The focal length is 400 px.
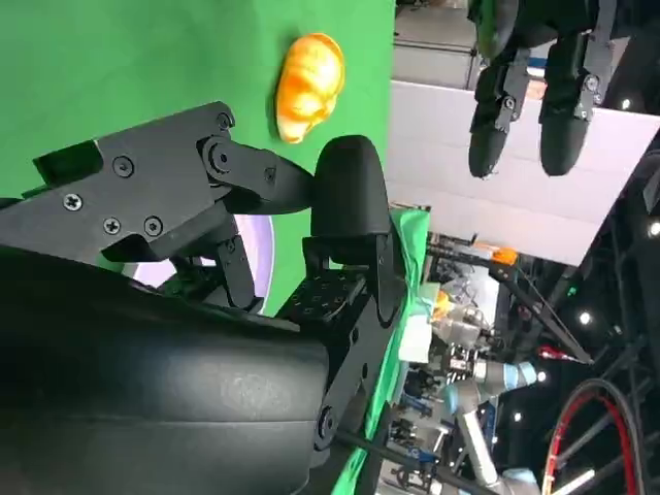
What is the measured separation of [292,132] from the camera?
0.400m

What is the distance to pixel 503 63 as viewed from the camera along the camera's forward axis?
0.840 feet

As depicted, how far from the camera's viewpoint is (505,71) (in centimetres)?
25.4

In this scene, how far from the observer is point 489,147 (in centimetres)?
26.0

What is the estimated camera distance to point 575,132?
0.741ft

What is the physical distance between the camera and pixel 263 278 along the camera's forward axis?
0.404m

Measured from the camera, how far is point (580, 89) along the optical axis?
21.9 cm

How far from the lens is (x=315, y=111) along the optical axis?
38.9cm
